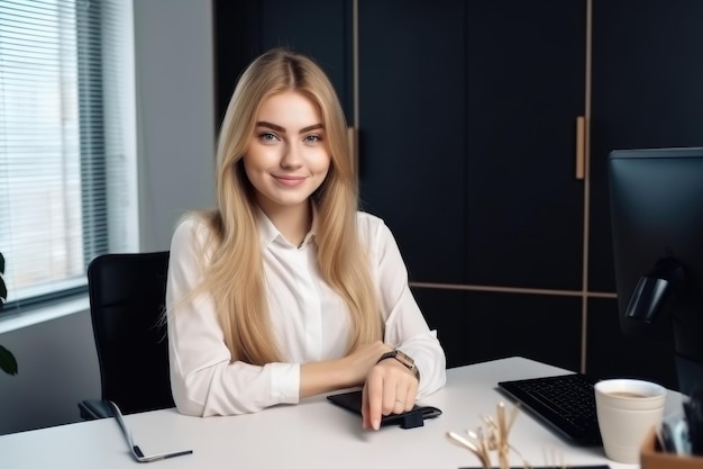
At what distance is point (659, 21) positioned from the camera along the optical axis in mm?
2807

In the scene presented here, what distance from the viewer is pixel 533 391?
4.71 feet

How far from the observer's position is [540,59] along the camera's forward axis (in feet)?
9.91

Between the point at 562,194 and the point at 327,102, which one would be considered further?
the point at 562,194

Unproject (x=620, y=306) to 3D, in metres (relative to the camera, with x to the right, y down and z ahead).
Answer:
(0.44, 0.12, 1.33)

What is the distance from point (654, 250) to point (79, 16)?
97.5 inches

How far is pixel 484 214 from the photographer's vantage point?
3176mm

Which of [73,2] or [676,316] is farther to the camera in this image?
[73,2]

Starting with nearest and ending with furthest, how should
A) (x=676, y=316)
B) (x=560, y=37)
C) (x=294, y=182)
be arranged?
(x=676, y=316)
(x=294, y=182)
(x=560, y=37)

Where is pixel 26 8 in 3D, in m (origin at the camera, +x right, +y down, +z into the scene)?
(-1.10, -0.76, 2.78)

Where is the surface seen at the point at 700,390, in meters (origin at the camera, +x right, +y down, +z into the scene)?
(0.26, 0.12, 0.62)

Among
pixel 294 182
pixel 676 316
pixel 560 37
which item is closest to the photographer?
pixel 676 316

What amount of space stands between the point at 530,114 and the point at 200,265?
1799 mm

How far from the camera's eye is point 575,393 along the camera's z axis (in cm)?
141

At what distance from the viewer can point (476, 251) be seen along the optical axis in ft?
10.5

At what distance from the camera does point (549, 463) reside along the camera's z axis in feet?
3.69

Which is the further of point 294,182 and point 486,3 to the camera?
point 486,3

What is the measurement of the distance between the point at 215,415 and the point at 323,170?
55 centimetres

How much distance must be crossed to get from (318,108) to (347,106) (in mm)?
1727

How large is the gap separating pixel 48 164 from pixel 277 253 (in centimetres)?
151

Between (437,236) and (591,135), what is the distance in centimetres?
71

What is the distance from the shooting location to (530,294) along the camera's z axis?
3119 mm

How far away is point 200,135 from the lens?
352 cm
